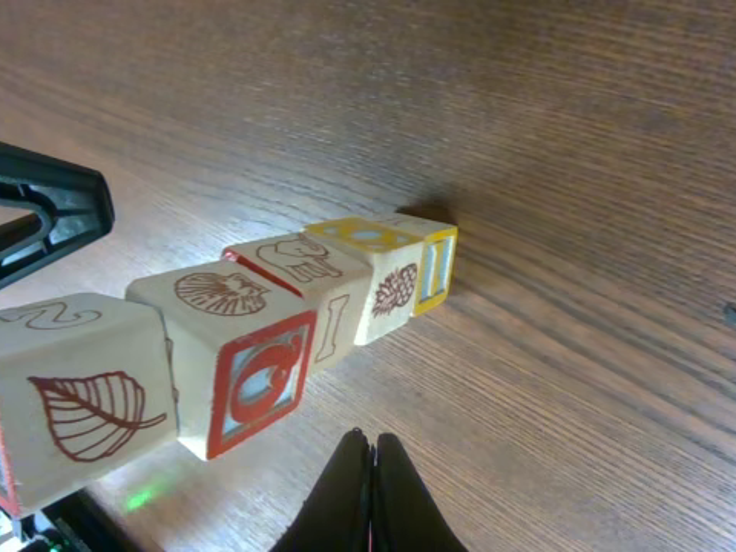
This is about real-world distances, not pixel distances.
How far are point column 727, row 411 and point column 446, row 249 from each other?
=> 4.1 in.
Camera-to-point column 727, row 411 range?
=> 6.1 in.
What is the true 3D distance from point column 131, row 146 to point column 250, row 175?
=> 3.9 in.
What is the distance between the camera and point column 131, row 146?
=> 11.6 in.
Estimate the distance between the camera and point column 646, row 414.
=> 6.6 in.
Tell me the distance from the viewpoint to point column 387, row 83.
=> 7.7 in.
